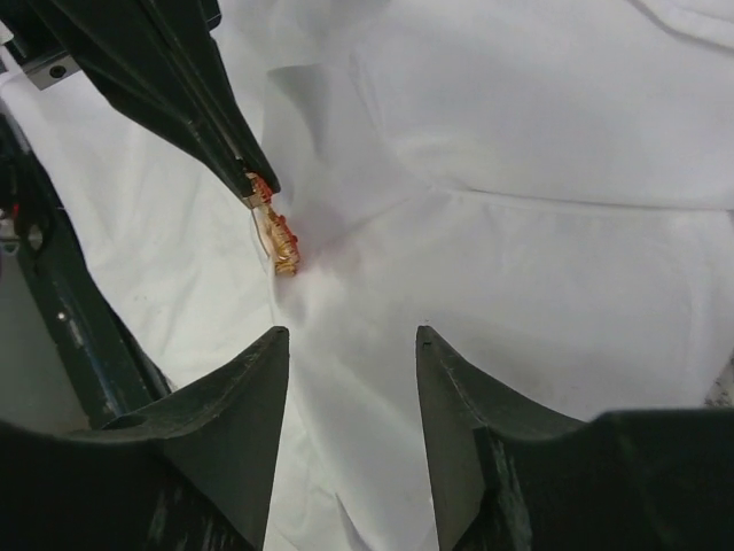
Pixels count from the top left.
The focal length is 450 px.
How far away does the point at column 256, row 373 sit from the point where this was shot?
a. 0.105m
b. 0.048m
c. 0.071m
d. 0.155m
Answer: a.
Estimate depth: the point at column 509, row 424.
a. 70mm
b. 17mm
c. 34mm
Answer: a.
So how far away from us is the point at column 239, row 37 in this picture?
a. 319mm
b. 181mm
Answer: a.
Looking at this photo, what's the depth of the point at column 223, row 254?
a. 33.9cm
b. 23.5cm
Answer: a.
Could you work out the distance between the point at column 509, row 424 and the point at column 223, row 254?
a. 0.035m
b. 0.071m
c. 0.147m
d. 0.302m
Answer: d.
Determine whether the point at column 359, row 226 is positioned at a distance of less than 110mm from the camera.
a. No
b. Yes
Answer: a.
